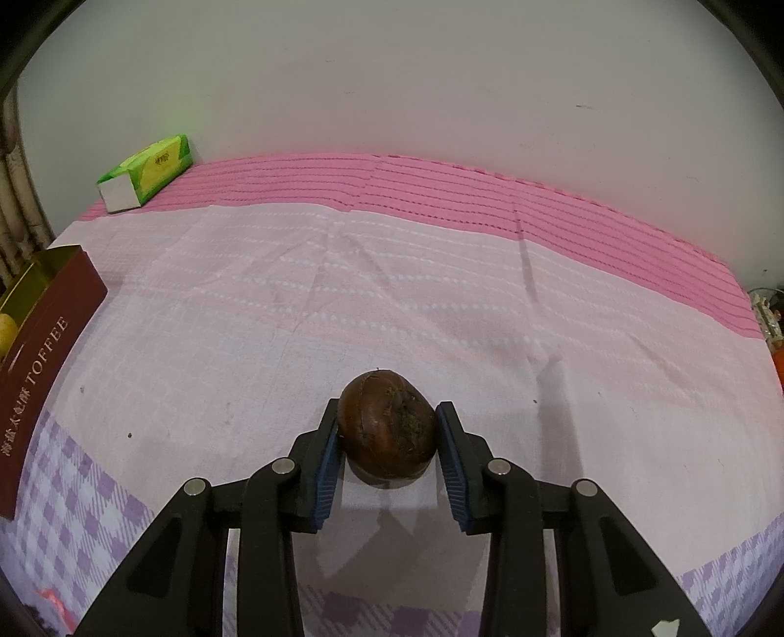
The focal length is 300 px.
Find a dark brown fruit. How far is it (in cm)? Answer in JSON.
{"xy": [387, 431], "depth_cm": 9.4}
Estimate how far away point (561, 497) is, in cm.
6.4
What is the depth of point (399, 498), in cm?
10.5
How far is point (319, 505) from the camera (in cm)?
6.7
